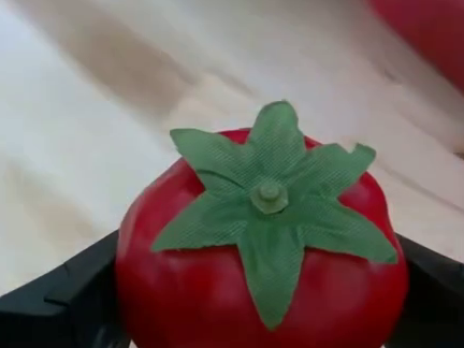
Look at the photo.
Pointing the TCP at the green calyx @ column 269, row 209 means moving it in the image up.
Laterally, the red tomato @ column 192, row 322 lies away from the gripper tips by 15 millimeters to the left.
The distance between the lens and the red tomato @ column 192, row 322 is 64 millimeters.
